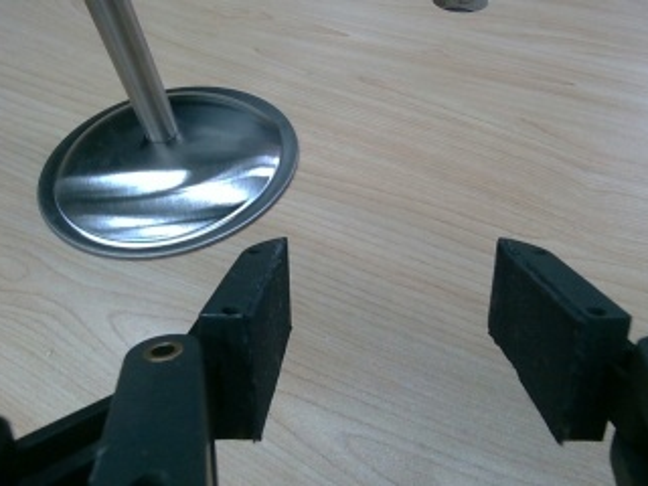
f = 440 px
Seen from the camera, the point at (450, 96) lies at a depth of 0.295 m.
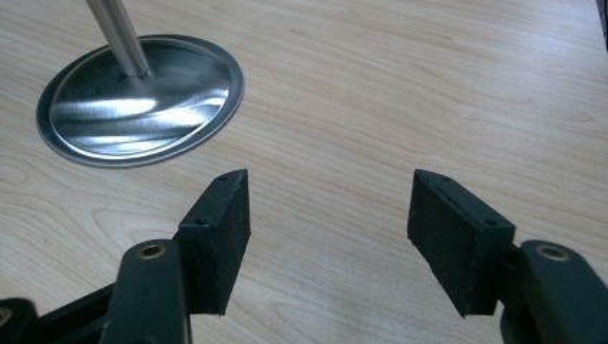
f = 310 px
Seen from the camera, the point at (598, 189) lies at a depth of 0.197 m.
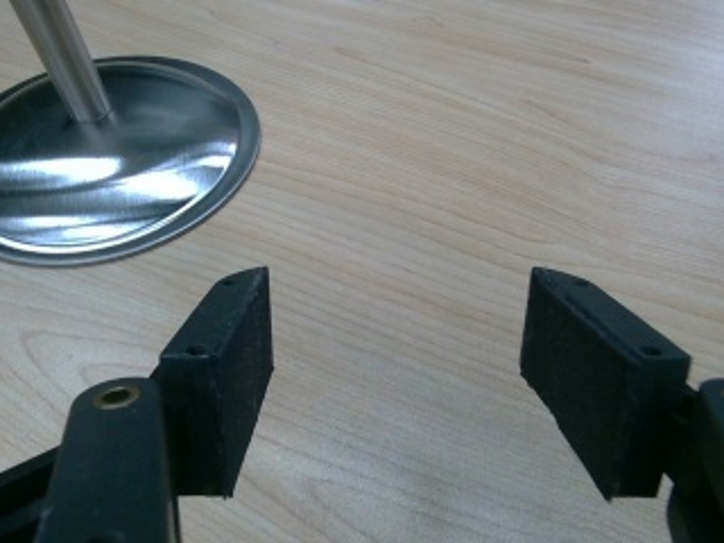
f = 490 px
Seen from the camera, the point at (632, 317) lies at a depth of 0.080 m.
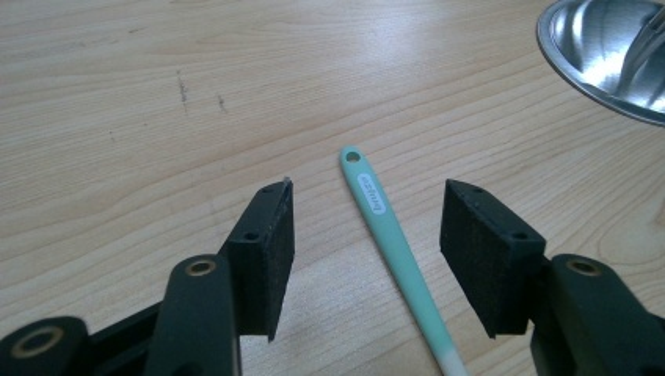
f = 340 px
Seen from the camera, the point at (417, 115) lies at a depth of 0.205 m.
